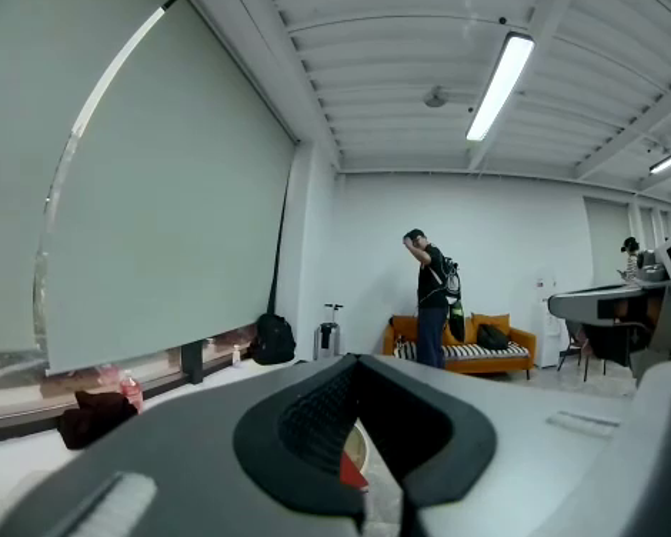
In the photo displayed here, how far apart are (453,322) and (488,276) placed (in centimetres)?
128.8

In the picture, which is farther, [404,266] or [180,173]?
[404,266]

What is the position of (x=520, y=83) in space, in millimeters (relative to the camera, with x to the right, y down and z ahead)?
(1449, -1465, 998)

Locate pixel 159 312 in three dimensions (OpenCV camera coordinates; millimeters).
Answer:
(-871, 226, 918)

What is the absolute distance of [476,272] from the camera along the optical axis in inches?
103.28

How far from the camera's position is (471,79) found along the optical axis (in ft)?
4.26

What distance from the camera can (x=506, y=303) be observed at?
2486 millimetres

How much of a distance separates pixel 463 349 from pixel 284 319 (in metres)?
1.94

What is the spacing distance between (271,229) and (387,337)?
1.64 metres

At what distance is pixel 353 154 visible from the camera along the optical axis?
2.87 metres

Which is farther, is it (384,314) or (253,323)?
(384,314)

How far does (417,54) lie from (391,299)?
8.936 feet

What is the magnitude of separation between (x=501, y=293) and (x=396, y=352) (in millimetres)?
1771

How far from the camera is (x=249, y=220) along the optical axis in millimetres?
1618

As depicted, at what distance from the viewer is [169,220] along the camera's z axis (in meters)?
0.94

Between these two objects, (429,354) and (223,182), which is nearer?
(223,182)

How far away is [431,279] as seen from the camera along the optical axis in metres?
1.94

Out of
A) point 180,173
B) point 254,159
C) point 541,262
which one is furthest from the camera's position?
point 541,262

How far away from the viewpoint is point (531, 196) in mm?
2458

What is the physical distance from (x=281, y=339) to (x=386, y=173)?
265.6 cm

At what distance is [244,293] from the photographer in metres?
1.64

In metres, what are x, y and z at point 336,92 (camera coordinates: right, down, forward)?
(-0.026, -1.726, 1.737)

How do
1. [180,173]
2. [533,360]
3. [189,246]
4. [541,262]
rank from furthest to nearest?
1. [541,262]
2. [533,360]
3. [189,246]
4. [180,173]
